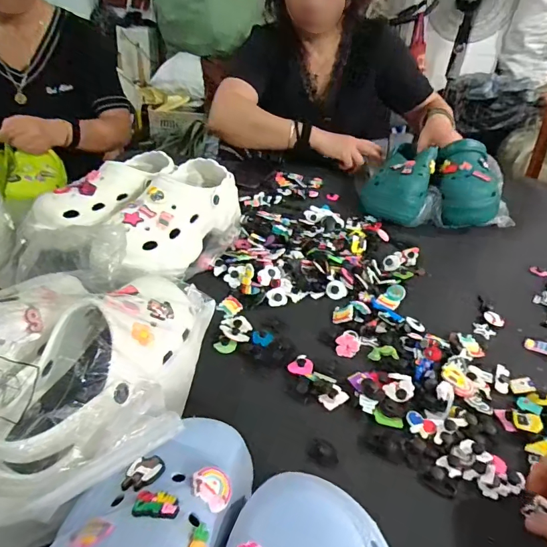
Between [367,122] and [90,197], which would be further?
[367,122]

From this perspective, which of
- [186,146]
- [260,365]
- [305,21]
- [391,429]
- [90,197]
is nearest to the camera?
[391,429]

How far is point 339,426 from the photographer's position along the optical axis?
412 millimetres

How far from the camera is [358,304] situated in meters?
0.565

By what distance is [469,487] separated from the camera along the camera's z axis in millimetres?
378

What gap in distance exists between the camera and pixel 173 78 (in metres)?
2.443

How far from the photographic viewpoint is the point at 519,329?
1.863 feet

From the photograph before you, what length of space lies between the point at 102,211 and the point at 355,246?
1.310ft

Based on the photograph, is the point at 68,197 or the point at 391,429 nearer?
the point at 391,429

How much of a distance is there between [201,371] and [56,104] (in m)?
0.914

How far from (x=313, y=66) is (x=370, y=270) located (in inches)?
25.65

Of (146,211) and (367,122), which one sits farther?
(367,122)

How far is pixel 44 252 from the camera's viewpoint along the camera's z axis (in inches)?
21.42

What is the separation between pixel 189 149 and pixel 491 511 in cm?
227.9

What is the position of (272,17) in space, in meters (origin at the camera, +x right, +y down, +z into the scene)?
(-0.002, -0.623, 1.000)

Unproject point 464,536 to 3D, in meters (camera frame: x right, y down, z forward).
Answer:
(0.160, 0.220, 0.354)

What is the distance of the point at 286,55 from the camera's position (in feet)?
3.393

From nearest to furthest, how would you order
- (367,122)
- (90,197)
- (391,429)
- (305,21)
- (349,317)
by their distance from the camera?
(391,429) → (349,317) → (90,197) → (305,21) → (367,122)

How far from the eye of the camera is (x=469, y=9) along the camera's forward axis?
7.653ft

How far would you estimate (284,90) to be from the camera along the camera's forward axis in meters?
1.070

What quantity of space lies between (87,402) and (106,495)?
7.1 cm

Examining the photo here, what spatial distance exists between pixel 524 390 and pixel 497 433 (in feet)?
0.263

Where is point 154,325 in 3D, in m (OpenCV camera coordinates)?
(-0.115, 0.050, 0.399)
